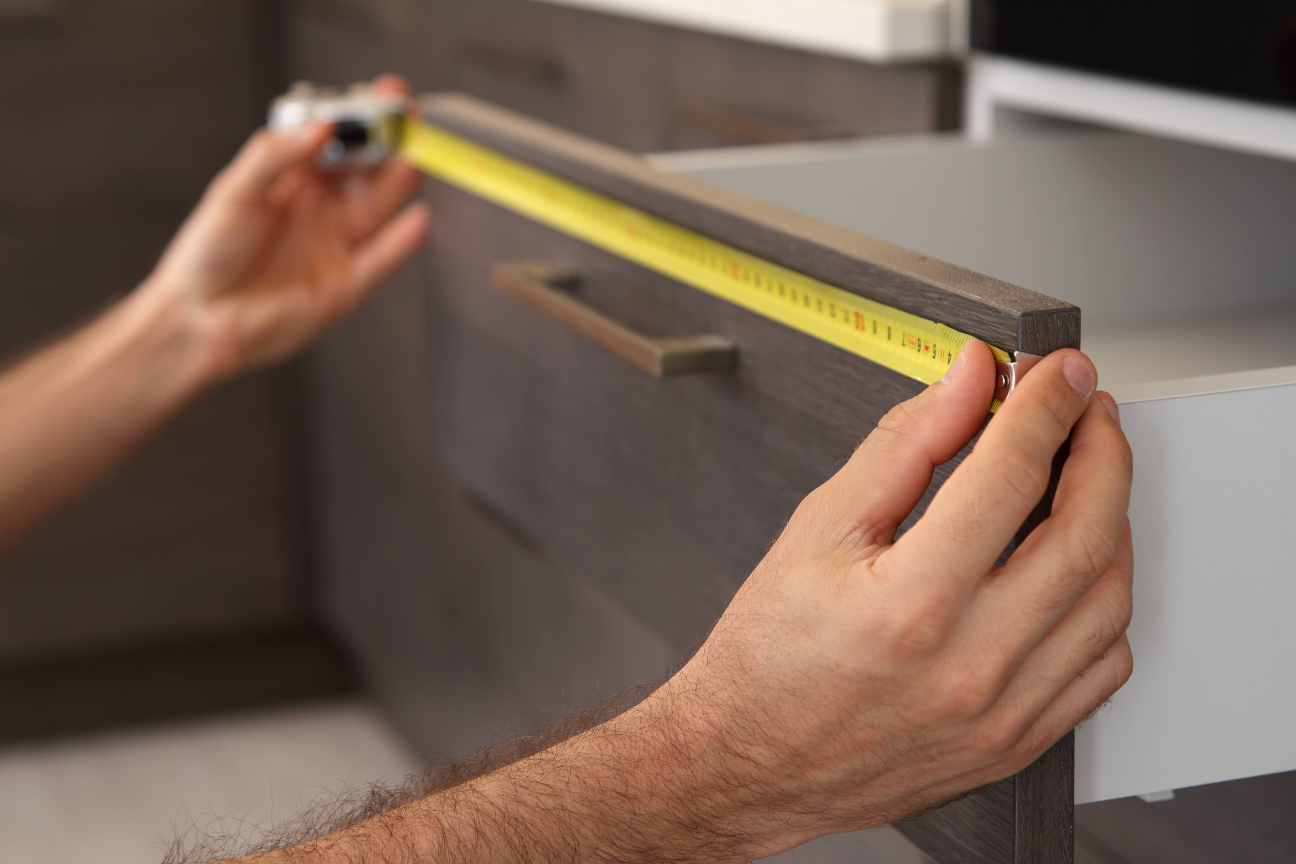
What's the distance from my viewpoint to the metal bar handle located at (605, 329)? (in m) The camera is 1.040 meters from the metal bar handle located at (605, 329).
